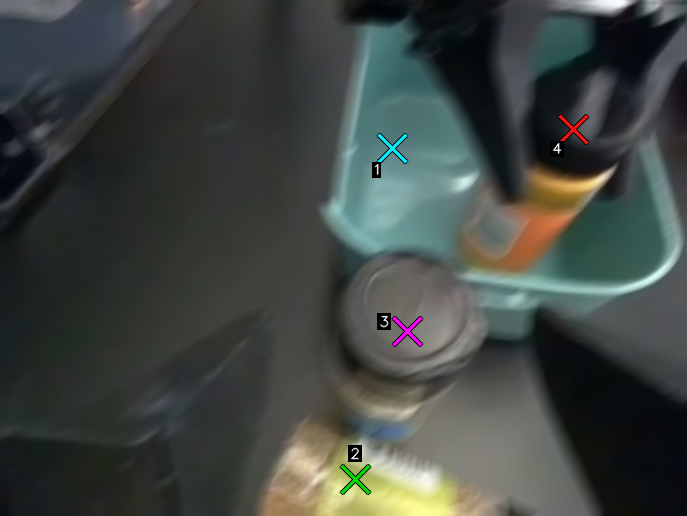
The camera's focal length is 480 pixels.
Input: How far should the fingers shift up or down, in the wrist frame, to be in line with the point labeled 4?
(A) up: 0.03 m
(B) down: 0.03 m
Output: (A) up: 0.03 m
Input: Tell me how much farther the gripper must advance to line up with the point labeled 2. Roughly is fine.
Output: 0.04 m.
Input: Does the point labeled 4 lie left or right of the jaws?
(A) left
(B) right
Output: (B) right
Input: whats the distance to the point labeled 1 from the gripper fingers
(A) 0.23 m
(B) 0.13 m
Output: (A) 0.23 m
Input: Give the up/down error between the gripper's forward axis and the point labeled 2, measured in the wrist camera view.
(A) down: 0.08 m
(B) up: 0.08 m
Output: (A) down: 0.08 m
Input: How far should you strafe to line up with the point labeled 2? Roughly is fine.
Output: Left: 0.01 m.
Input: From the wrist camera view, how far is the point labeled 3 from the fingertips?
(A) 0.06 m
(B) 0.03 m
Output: (B) 0.03 m
